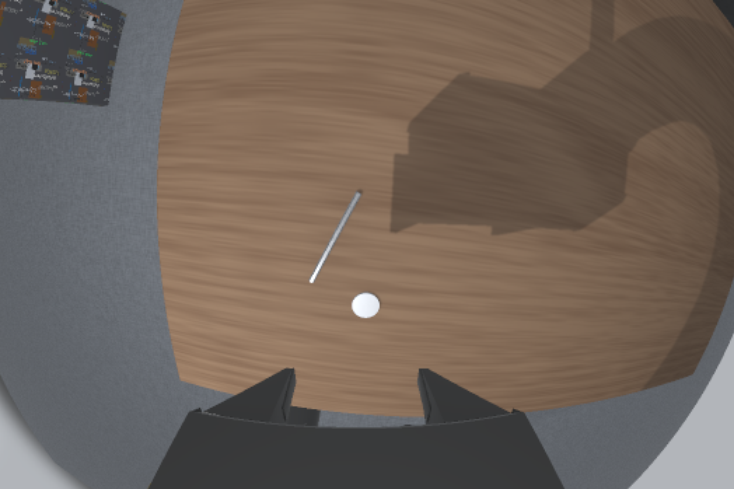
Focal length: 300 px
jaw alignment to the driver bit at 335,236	0.6 inches to the left, 1.7 inches up
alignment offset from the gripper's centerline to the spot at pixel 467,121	3.3 inches to the right, 5.2 inches up
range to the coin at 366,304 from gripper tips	4.1 inches
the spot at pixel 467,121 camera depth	8.0 inches
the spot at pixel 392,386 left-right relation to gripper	right
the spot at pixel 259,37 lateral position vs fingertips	2.9 inches to the left
